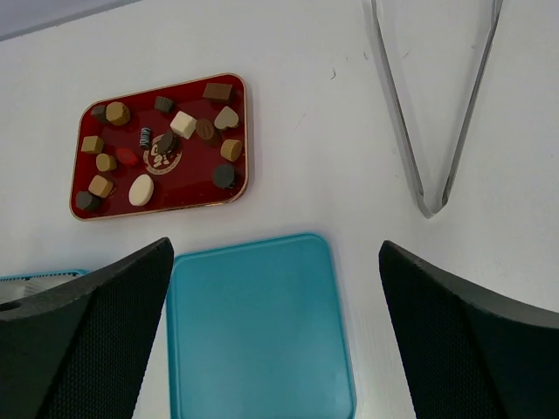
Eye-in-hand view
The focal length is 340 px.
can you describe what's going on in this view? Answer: a dark two-fingered gripper is held over a white surface. ahead of it is a red tray with a bunch of small chocolate-like pieces in brown, tan and cream, and closer in is an empty teal tray. a v-shaped metallic strip sits at the upper right, and part of another teal-edged item shows at the left.
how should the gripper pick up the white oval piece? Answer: gently, with a light grip on its sides
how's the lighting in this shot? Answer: fairly even, a bit dim
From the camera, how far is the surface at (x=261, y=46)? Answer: Approx. 43.7 cm.
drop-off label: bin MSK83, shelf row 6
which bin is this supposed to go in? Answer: it should go in bin MSK83.
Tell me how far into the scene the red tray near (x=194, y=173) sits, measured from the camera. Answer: Approx. 41.1 cm.
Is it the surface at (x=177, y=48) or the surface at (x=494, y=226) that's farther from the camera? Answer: The surface at (x=177, y=48).
